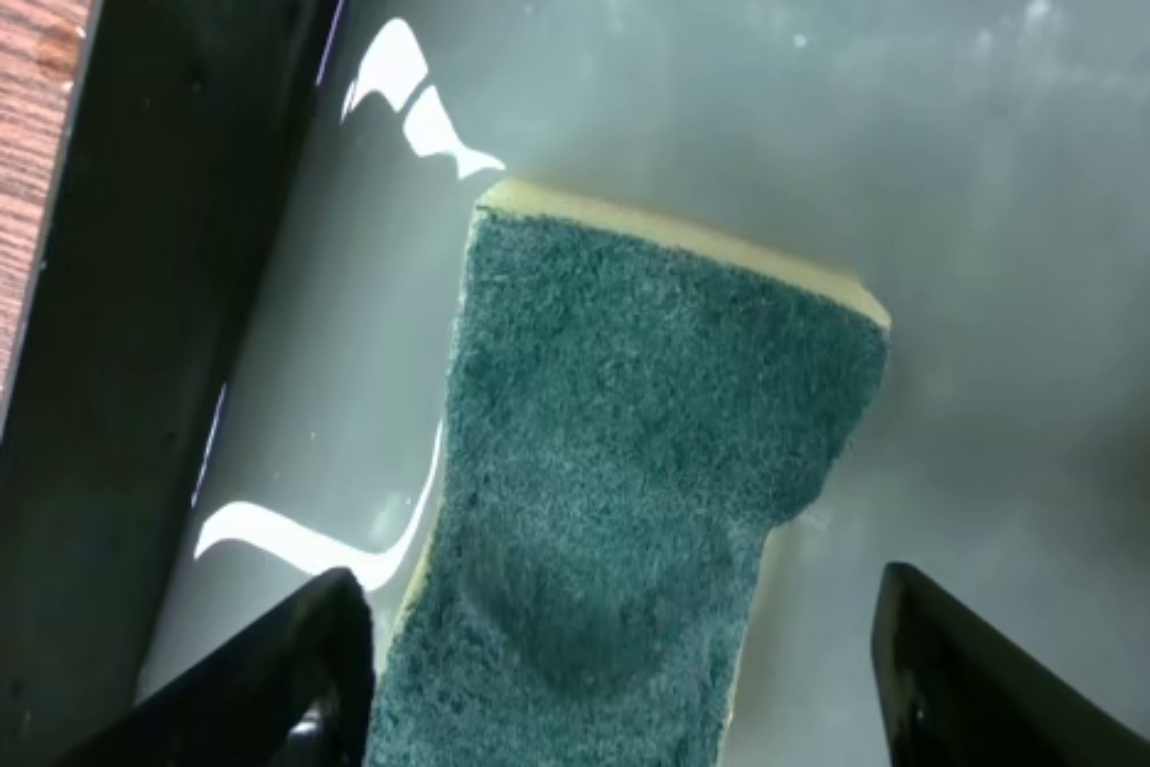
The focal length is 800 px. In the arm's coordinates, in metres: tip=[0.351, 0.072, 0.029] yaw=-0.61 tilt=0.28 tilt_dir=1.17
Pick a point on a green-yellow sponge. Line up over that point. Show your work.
Green-yellow sponge: at (645, 448)
Going straight down, the gripper lands at: (618, 575)
Offset right in the picture ≈ 0.003 m
Offset up in the picture ≈ 0.017 m
Picture right, in the arm's axes = (cos(yaw), sin(yaw)) = (cos(-0.61), sin(-0.61)) = (0.820, -0.573)
Picture up, in the arm's axes = (-sin(yaw), cos(yaw)) = (0.573, 0.820)
Move = offset right * picture right + offset up * picture up = 0.003 * (0.820, -0.573) + 0.017 * (0.573, 0.820) = (0.012, 0.012) m
Target = tip + move = (0.351, 0.072) + (0.012, 0.012) = (0.363, 0.084) m
Distance to move = sqrt(0.012^2 + 0.012^2) = 0.017 m
Lined up before the move (within 0.02 m)? 0.017 < 0.02, so yes
